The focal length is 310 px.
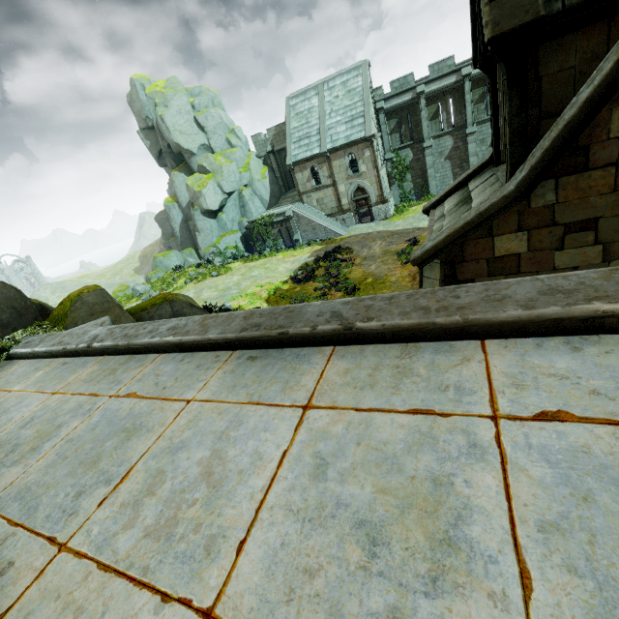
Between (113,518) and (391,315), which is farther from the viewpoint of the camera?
(391,315)

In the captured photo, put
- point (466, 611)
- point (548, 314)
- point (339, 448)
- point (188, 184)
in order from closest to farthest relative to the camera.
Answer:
1. point (466, 611)
2. point (339, 448)
3. point (548, 314)
4. point (188, 184)

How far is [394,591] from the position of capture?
1327 mm

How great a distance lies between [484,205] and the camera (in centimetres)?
580

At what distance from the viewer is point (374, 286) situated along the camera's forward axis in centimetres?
1795

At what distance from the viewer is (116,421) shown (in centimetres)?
315

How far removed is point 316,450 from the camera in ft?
6.84

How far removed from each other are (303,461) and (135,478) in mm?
1368

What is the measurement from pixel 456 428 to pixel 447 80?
34623 mm

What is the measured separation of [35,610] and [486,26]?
8235mm

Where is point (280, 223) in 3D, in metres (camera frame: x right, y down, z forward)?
(-3.06, -8.87, 32.06)

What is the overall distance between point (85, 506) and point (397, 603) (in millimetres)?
2263

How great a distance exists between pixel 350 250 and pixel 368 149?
10416mm

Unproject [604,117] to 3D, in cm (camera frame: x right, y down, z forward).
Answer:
(448, -292, 470)

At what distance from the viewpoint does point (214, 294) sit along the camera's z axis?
22484 mm

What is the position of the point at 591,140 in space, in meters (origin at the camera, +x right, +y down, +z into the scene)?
(4.44, -2.66, 4.88)

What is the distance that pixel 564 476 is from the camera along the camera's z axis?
1503 mm

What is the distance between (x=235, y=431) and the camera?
248 centimetres

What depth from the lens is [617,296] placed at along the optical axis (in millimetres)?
2133

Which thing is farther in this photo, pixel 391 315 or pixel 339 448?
pixel 391 315

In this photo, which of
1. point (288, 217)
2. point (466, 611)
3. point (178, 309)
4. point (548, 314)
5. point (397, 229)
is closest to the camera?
point (466, 611)

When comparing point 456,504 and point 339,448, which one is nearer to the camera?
point 456,504

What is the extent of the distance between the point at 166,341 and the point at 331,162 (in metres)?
29.7
